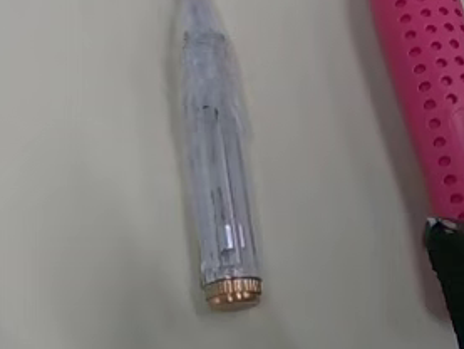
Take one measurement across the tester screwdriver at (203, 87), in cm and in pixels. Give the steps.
Actual size ≈ 1.4 cm
Edge pixels: (182, 89), (239, 84)
Size in pixels = √((239 − 182)² + (89 − 84)²) = 57 px
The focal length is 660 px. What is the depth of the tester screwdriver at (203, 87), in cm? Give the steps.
Distance from the camera = focal length × actual size ÷ size in pixels = 660 × 1.4 ÷ 57 = 16.2 cm
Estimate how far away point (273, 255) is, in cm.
15.0
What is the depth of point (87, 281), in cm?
15.0
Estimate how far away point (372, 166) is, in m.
0.159
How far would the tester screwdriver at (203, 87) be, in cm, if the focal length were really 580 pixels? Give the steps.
Distance from the camera = focal length × actual size ÷ size in pixels = 580 × 1.4 ÷ 57 = 14.2 cm
